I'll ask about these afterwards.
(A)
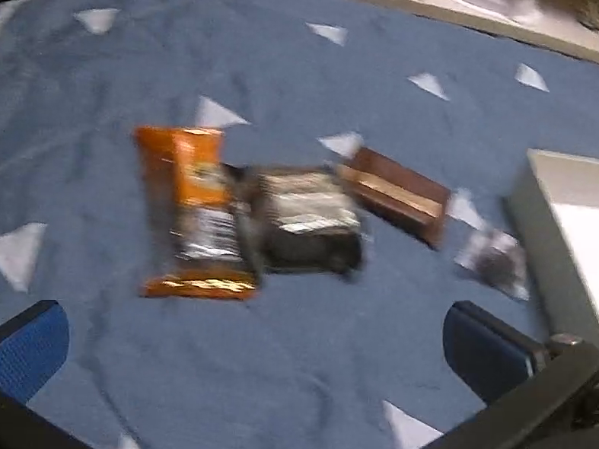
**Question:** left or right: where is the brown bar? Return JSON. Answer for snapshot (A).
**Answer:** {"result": "right"}

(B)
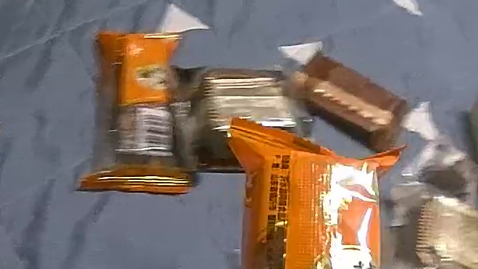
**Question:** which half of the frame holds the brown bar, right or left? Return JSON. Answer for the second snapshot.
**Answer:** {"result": "right"}

